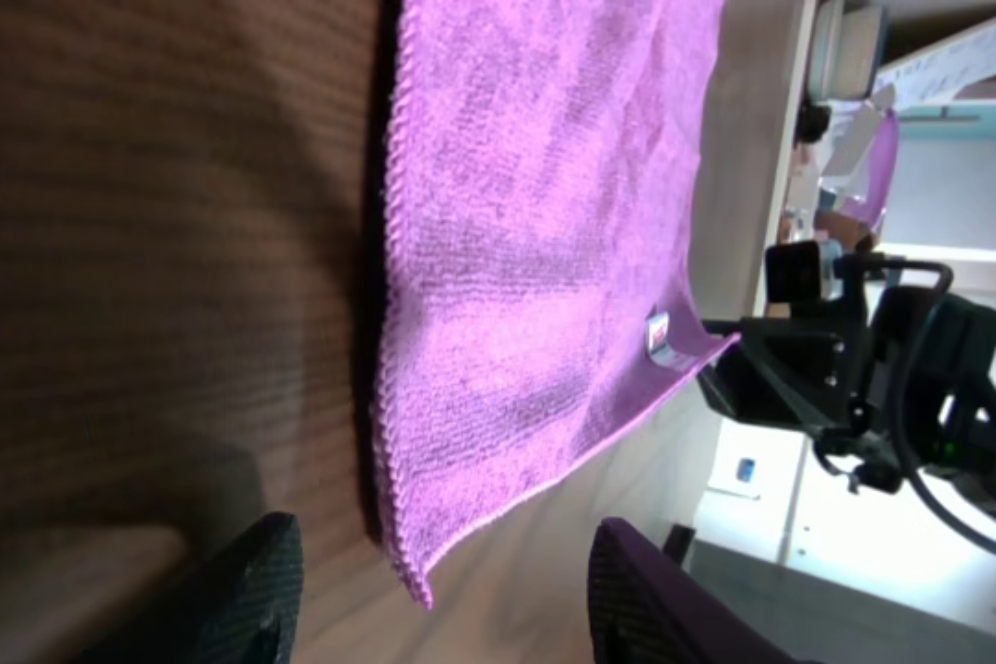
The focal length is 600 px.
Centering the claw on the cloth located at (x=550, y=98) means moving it 29 mm right and 58 mm up.
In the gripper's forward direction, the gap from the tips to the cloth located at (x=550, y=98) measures 100 mm.
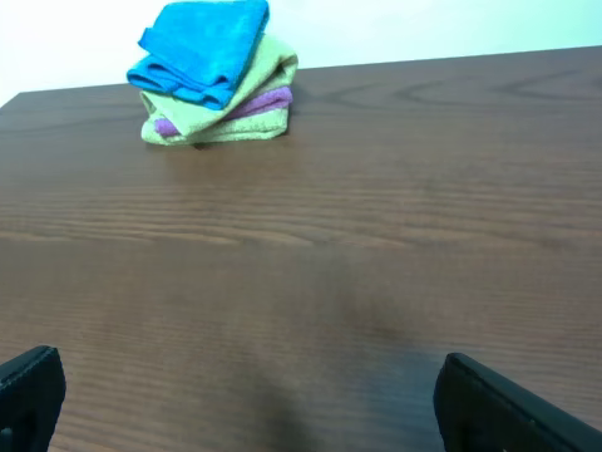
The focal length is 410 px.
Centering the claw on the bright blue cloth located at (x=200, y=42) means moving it 50 mm left and 58 mm up.
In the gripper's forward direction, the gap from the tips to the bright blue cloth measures 401 mm.
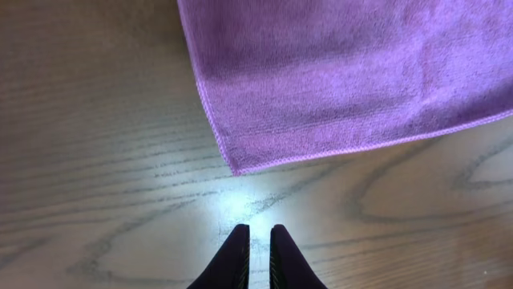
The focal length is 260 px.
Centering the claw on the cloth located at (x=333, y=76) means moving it 49 mm right and 38 mm up.
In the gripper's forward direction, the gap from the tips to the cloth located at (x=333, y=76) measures 98 mm.
